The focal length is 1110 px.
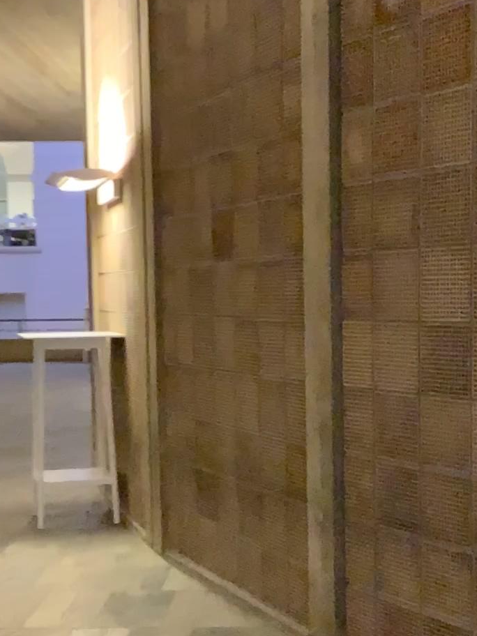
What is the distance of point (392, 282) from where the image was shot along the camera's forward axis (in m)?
3.91

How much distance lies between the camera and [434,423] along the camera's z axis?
3.74 meters

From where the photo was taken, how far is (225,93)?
192 inches

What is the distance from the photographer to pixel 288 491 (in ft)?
15.0

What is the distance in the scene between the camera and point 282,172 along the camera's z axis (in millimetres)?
4539

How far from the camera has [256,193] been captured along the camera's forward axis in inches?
186

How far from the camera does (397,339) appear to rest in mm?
3891
